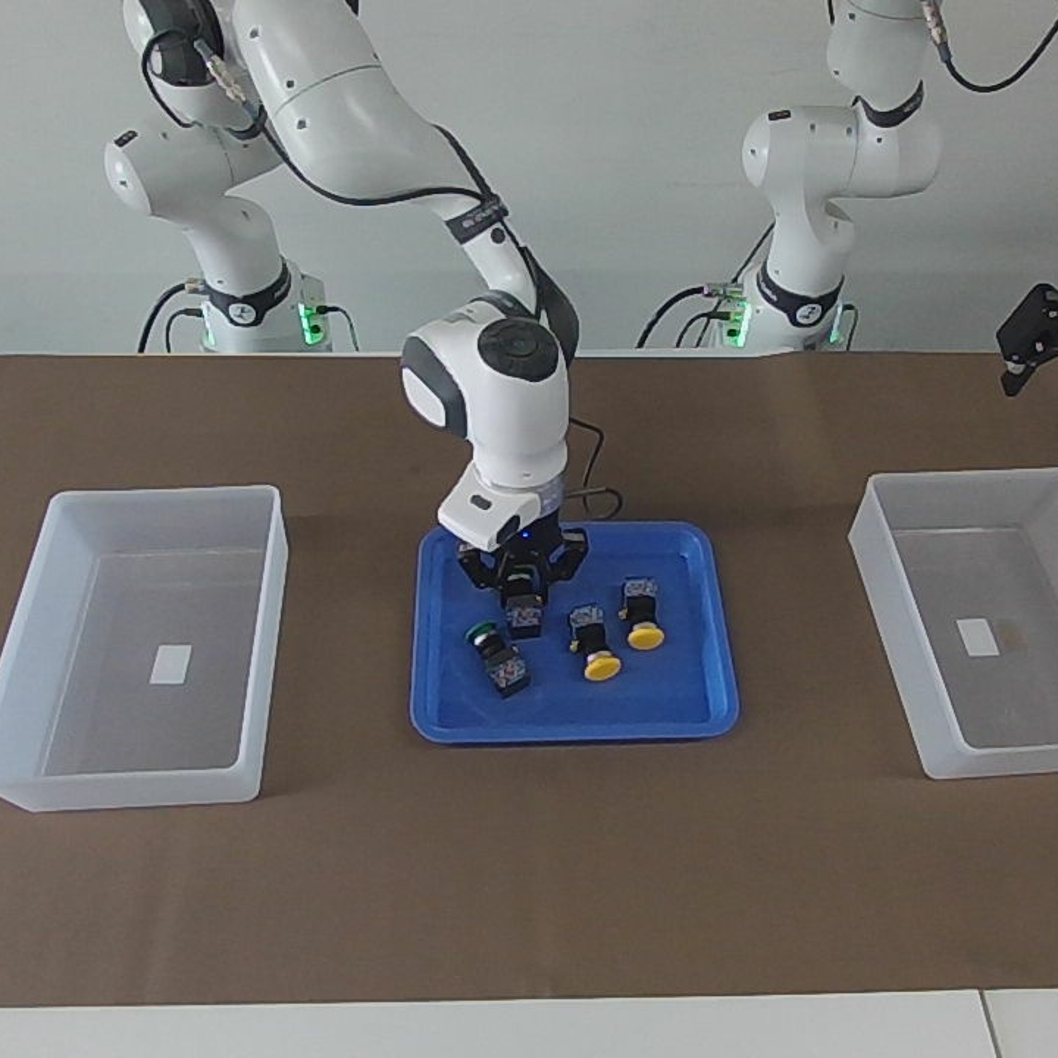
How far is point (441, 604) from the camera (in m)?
1.00
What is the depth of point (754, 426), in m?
1.18
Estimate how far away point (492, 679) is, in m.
0.94
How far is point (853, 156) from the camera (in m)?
1.12
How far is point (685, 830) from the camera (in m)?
0.87
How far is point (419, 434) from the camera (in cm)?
116.3
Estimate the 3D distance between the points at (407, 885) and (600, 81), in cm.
136.3
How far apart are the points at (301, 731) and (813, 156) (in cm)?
90.7
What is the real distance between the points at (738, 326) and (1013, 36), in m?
0.74
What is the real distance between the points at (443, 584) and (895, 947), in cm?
56.6
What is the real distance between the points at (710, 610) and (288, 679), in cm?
45.9
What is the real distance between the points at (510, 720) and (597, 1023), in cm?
28.5
